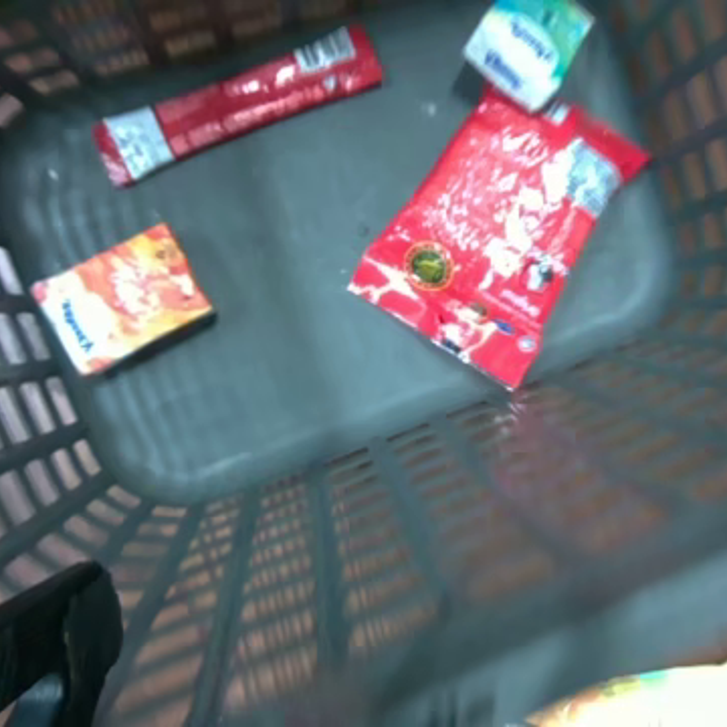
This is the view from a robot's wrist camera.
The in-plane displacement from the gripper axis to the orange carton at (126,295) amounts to 6.4 in to the left and 1.6 in down.
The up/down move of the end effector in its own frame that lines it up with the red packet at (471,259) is 1.5 in down.
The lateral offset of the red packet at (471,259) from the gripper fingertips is 0.5 in to the right.
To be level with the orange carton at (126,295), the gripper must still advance 9.5 in.
